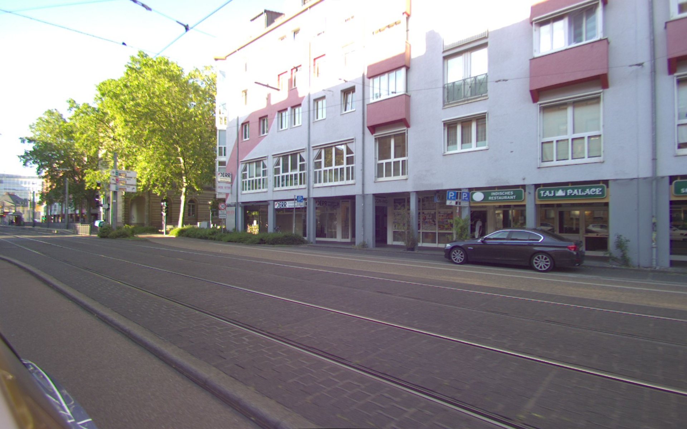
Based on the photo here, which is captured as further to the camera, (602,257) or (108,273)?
(602,257)

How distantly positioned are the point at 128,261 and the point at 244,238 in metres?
12.7

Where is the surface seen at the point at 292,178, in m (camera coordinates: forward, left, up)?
(25.85, 3.31, 2.45)

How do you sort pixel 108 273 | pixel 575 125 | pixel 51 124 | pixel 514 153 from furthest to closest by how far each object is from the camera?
pixel 51 124, pixel 514 153, pixel 575 125, pixel 108 273

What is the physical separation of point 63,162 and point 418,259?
61.9 m

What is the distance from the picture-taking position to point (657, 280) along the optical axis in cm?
1064

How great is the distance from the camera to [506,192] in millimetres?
15508

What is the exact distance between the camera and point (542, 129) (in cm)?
1477

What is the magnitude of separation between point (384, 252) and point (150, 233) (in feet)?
107

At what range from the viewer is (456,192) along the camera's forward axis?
16415 millimetres

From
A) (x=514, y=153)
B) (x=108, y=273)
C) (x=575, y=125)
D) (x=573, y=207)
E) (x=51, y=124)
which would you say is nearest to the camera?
(x=108, y=273)

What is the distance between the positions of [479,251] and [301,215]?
17.6 m

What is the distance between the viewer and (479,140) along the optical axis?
55.0 ft

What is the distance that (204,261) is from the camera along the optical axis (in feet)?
42.0

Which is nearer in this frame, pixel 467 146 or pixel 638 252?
pixel 638 252

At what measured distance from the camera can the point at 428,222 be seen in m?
21.3

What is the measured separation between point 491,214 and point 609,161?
628cm

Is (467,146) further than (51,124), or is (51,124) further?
(51,124)

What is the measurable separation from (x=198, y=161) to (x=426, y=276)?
30.6 metres

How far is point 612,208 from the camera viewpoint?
42.7 ft

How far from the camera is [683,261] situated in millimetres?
13844

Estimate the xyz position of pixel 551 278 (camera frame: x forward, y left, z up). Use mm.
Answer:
(10641, -6372, -1894)

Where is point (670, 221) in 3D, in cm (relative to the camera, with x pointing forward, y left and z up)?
(1195, -1111, -28)
